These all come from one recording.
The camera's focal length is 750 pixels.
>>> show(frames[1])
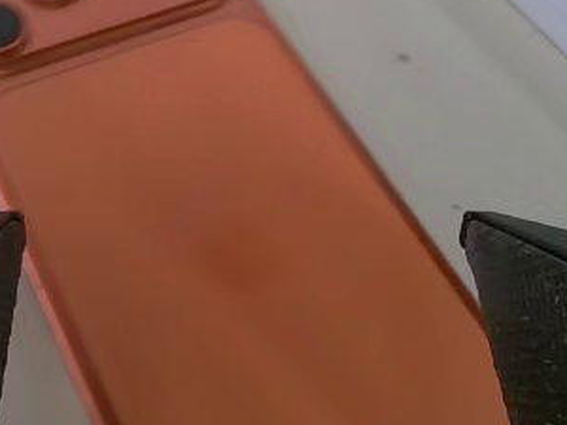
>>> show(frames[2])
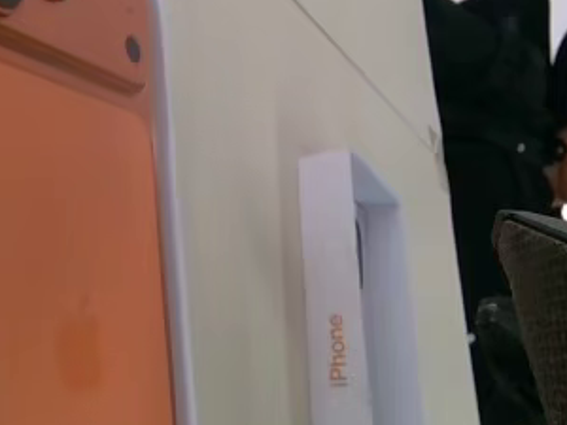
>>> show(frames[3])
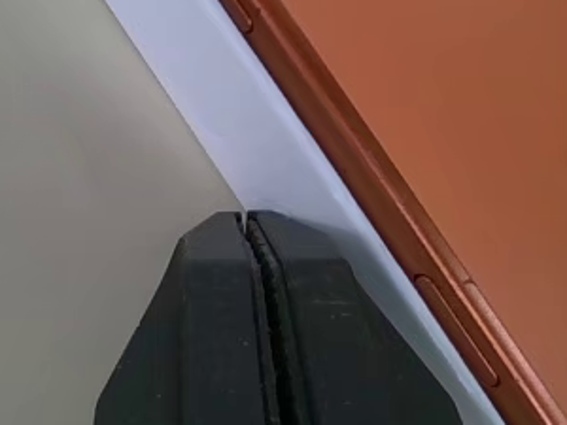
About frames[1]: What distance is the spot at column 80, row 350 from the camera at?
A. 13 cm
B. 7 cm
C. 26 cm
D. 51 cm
A.

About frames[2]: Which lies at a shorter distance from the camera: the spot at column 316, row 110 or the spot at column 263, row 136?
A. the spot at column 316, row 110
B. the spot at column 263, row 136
B.

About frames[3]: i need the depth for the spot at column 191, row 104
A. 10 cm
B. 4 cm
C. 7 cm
A.

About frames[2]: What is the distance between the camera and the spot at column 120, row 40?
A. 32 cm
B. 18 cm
B.

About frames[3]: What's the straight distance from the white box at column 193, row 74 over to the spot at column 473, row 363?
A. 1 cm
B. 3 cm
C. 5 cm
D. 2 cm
C.

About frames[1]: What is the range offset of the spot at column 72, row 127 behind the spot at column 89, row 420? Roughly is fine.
3 cm.

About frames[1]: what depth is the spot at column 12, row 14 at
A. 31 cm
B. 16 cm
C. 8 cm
B.

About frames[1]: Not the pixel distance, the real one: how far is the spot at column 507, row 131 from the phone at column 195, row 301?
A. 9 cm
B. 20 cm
A.

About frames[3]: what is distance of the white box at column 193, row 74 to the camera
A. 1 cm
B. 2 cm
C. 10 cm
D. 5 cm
C.

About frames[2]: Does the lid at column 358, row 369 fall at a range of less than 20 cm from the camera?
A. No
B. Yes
A.

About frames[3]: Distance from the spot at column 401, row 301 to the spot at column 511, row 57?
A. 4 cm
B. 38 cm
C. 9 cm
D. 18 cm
A.

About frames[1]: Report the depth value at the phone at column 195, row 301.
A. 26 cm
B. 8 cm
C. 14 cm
C.

